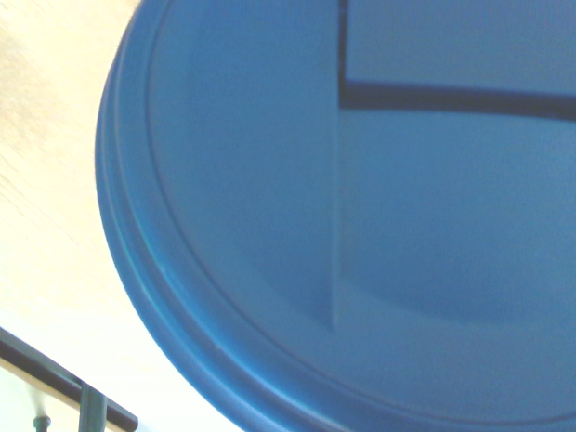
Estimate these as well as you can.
* **depth to point 6,34:** 0.301 meters
* **point 65,46 depth from viewpoint:** 0.311 meters
* **direct distance point 144,418–point 28,392:** 0.167 meters
* **3D dist point 6,34 to point 98,367:** 0.246 meters
* **point 13,149 camera distance:** 0.331 meters
* **point 98,367 depth from viewpoint:** 0.428 meters
* **distance point 65,46 to point 13,149:** 0.069 meters
* **point 28,392 camera range:** 0.565 meters
